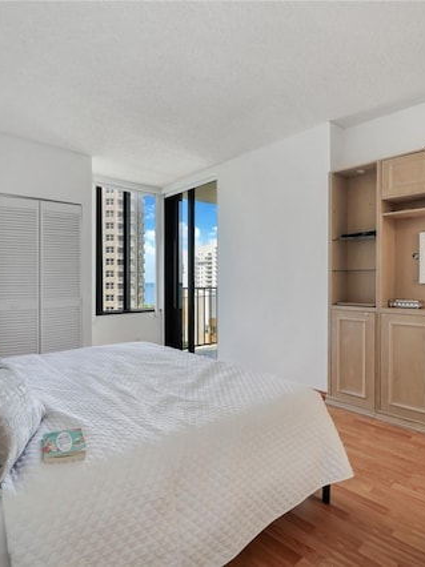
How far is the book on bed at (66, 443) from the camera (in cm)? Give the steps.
Opposite edges: (40, 446), (86, 446)
Physical size ≈ 15.5 cm
Apparent size = 86 − 40 = 46 px
Focal length ≈ 350 px
Distance from the camera = focal length × physical size / apparent size = 350 × 15.5 / 46 = 117.9 cm
